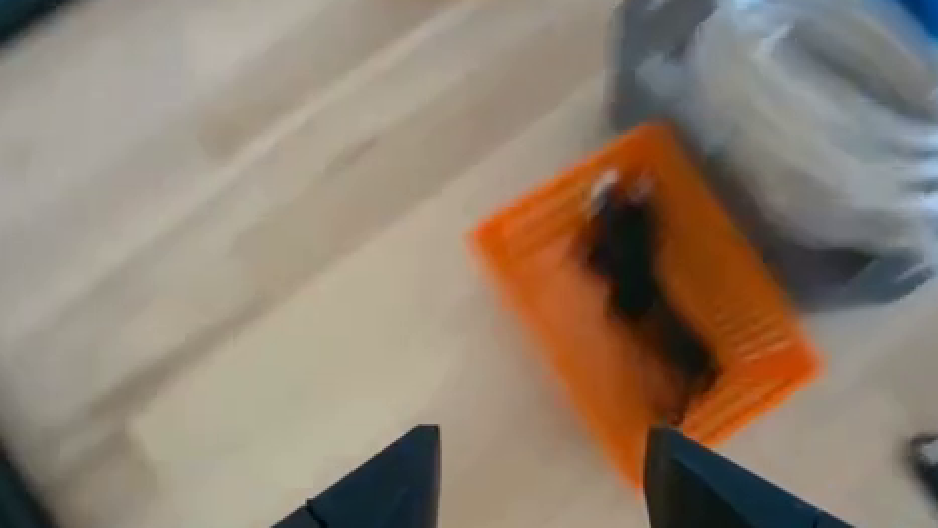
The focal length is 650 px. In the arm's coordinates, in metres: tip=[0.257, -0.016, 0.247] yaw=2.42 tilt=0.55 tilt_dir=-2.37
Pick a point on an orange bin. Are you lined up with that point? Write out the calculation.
Orange bin: at (645, 304)
Where the gripper would land: (478, 466)
Offset right in the picture ≈ 0.092 m
Offset up in the picture ≈ 0.088 m
Picture right, in the arm's axes = (cos(yaw), sin(yaw)) = (cos(2.42), sin(2.42)) = (-0.751, 0.661)
Picture up, in the arm's axes = (-sin(yaw), cos(yaw)) = (-0.661, -0.751)
Move = offset right * picture right + offset up * picture up = 0.092 * (-0.751, 0.661) + 0.088 * (-0.661, -0.751) = (-0.127, -0.005) m
Target = tip + move = (0.257, -0.016) + (-0.127, -0.005) = (0.130, -0.021) m
Distance to move = sqrt((-0.127)^2 + (-0.005)^2) = 0.127 m
Lined up (within 0.02 m)? 0.127 >= 0.02, so no
